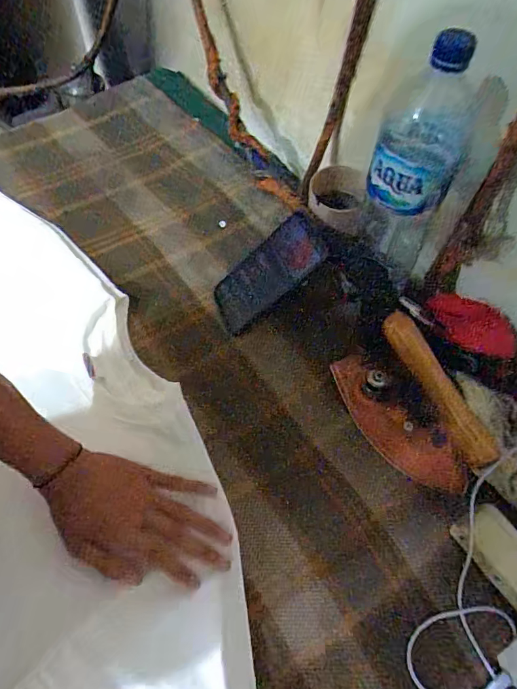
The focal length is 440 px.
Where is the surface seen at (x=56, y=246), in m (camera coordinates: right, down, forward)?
(-0.292, -0.142, 0.632)

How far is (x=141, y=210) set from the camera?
0.689m

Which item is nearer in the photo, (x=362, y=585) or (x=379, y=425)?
(x=362, y=585)

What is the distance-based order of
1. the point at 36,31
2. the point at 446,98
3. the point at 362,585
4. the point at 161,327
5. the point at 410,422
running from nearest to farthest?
the point at 446,98 → the point at 362,585 → the point at 410,422 → the point at 161,327 → the point at 36,31

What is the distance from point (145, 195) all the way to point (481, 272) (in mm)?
505

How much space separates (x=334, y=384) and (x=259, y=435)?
0.108 meters

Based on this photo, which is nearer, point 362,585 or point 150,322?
point 362,585

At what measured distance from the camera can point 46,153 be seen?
2.370 ft

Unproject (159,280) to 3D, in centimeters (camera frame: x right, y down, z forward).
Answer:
(-13.9, -9.0, 61.4)

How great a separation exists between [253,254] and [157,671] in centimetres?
47.5

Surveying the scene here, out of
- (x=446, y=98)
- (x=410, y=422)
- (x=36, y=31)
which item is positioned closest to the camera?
(x=446, y=98)

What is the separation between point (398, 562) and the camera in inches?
17.96

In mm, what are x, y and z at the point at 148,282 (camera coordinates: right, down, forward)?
(-154, -87, 613)

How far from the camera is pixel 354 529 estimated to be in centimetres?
47.7

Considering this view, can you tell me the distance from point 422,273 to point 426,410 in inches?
6.26

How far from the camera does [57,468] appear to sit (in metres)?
0.412

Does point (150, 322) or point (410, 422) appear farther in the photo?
point (150, 322)

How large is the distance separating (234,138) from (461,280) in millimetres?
400

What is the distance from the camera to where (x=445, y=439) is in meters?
0.481

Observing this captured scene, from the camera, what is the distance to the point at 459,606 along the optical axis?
1.404 feet

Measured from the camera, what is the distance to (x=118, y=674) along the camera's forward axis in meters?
0.401

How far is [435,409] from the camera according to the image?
0.482 m

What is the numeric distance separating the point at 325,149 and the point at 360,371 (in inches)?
11.55
